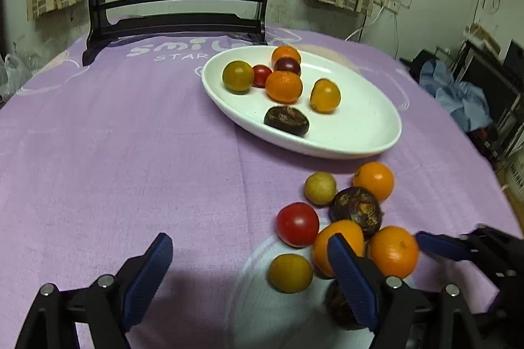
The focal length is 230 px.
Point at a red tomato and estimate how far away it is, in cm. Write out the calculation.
Location: (297, 224)
Opposite edges: (297, 202), (297, 247)
Size in pixels = 247 − 202 = 45 px
Actual size ≈ 3.0 cm
Depth = focal length × actual size ÷ size in pixels = 230 × 3.0 ÷ 45 = 15.3 cm
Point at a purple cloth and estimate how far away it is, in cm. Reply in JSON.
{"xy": [100, 160], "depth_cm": 17.5}
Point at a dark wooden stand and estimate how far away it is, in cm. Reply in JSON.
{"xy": [174, 26], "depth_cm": 36.7}
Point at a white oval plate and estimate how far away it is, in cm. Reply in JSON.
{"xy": [360, 131], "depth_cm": 25.1}
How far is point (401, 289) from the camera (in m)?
0.062
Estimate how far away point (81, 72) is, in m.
0.276
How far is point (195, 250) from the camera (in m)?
0.142
